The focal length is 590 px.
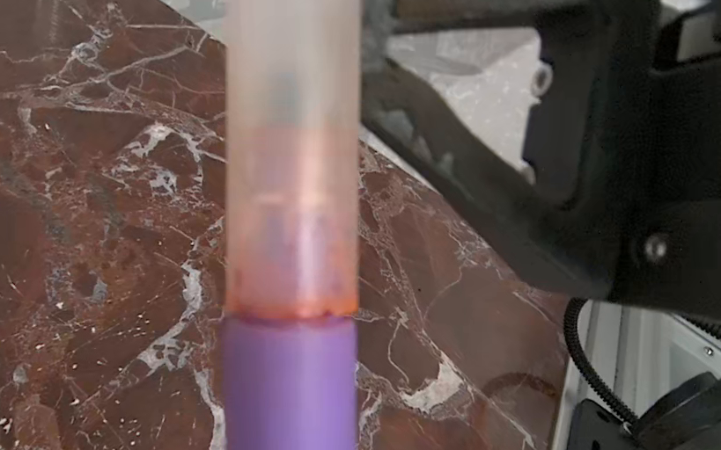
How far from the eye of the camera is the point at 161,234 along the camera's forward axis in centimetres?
40.5

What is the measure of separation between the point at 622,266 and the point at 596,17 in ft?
0.15

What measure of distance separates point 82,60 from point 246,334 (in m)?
0.52

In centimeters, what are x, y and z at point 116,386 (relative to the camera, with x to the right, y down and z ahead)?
(-13.7, 8.5, 31.2)

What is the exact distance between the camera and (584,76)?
0.416 ft

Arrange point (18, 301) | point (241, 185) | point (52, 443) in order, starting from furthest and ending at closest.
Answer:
point (18, 301)
point (52, 443)
point (241, 185)

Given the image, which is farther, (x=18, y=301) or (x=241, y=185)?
(x=18, y=301)

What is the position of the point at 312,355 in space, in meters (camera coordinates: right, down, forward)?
(-0.005, 0.013, 0.060)

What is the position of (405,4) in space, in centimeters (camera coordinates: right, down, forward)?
(0.7, -3.4, 10.3)

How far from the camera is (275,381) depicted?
5.9 centimetres

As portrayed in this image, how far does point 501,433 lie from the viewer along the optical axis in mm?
420

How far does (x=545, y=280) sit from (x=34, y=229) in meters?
0.34

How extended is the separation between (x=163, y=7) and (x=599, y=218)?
0.60 metres

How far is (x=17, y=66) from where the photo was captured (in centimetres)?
45.7

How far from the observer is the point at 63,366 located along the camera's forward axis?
307mm

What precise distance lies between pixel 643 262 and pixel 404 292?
0.36 metres

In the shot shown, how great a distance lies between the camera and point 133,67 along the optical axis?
528 mm

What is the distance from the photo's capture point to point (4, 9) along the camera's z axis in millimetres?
502

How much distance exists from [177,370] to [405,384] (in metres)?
0.16

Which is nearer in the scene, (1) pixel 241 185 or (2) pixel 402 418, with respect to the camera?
(1) pixel 241 185

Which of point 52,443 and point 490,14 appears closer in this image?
point 490,14

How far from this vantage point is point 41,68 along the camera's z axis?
0.47m

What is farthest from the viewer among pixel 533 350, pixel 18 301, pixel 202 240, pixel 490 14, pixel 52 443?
pixel 533 350
